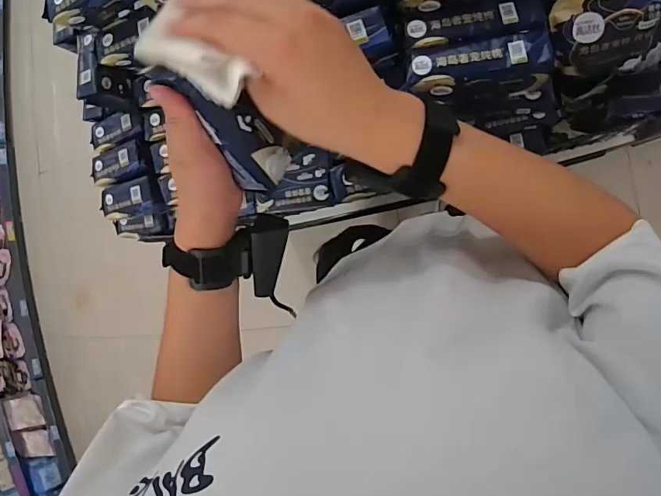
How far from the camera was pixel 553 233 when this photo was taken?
32.1cm

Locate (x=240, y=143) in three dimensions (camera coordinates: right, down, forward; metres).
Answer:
(-0.063, -0.074, 0.330)

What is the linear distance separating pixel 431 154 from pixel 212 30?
0.157m

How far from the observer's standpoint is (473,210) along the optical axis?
1.044 feet

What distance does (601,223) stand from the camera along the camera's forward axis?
316 mm

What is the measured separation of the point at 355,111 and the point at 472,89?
0.267 metres

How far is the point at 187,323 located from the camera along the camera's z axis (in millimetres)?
391

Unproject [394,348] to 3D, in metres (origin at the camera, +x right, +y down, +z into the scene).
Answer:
(0.037, 0.058, 0.269)

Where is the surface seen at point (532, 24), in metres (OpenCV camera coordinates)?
(0.228, -0.229, 0.445)

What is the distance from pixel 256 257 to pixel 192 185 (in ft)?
0.298

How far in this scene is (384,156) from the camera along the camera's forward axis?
301mm

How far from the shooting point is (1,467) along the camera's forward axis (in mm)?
1889

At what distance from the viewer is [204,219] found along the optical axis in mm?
354

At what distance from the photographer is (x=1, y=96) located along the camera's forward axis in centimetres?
208.7

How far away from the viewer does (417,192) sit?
0.309 meters
